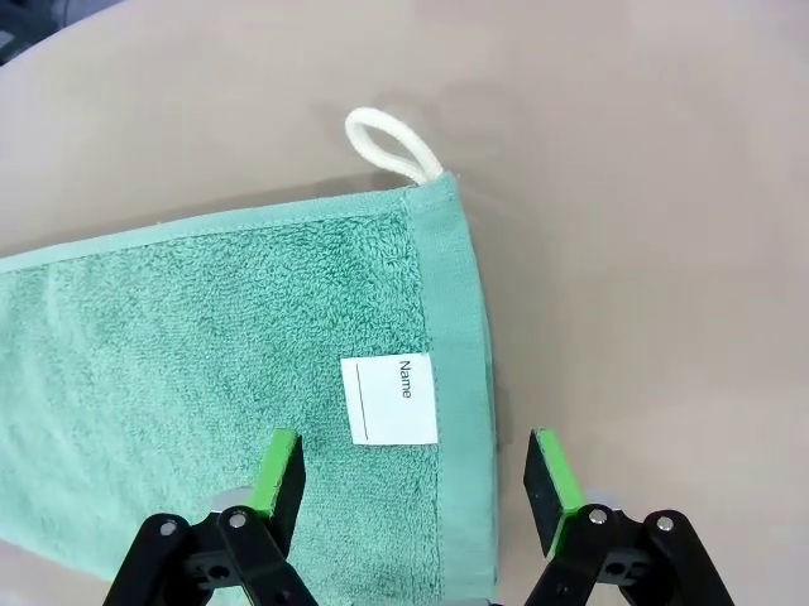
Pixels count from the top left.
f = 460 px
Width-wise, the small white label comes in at 0.030 m.
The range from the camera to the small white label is 0.152 m.
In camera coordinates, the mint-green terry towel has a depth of 0.166 m.
